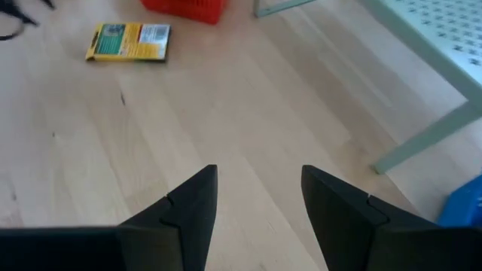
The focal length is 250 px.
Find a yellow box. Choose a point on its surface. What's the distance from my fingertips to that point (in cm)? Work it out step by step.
Where the fingertips would meet: pixel (263, 176), depth ≈ 10.9 cm
Yellow box: pixel (129, 41), depth ≈ 35.3 cm
Ahead = object depth - fingertip depth = 35.3 - 10.9 = 24.4 cm
Right of the fingertips ≈ -17.0 cm
Down from the fingertips ≈ -15.4 cm
Distance = sqrt(ahead^2 + right^2 + down^2) = sqrt(24.4^2 + (-17.0)^2 + (-15.4)^2) = 33.5 cm
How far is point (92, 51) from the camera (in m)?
0.342
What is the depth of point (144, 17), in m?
0.391
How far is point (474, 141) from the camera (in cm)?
33.7
